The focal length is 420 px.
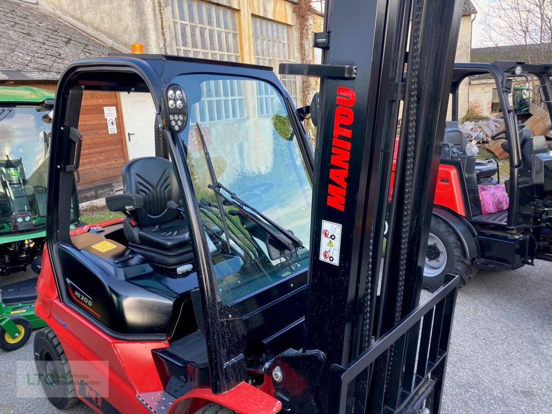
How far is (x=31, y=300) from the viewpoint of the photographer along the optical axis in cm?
433

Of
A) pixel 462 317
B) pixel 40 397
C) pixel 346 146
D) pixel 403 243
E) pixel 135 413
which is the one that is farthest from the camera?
pixel 462 317

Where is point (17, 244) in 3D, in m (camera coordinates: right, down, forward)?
(-3.05, 0.44, 4.94)

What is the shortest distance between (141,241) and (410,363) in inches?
71.7

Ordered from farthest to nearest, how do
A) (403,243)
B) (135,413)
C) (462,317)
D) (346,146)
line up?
1. (462,317)
2. (135,413)
3. (403,243)
4. (346,146)

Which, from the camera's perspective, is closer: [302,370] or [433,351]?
[302,370]

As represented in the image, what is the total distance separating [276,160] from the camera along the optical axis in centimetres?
231

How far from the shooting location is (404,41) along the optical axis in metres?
1.52

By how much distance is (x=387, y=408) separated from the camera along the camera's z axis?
1799 millimetres

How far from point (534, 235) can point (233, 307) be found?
13.2 feet

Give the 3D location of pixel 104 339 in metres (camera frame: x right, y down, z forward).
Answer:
(-0.95, 0.74, 2.31)

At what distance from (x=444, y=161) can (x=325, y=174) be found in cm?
367

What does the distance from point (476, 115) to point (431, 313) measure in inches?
827

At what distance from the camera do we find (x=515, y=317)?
4.18 m

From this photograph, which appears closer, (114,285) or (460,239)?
(114,285)

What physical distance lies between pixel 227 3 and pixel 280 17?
301cm

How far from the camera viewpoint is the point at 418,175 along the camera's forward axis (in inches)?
69.3

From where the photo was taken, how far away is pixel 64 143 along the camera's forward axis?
255cm

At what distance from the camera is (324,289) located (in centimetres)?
163

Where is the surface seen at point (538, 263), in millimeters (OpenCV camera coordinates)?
(3394, 734, 5395)

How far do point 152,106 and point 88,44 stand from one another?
1.99 m

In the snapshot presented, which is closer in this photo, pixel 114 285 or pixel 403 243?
pixel 403 243

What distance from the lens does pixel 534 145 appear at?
4.62m
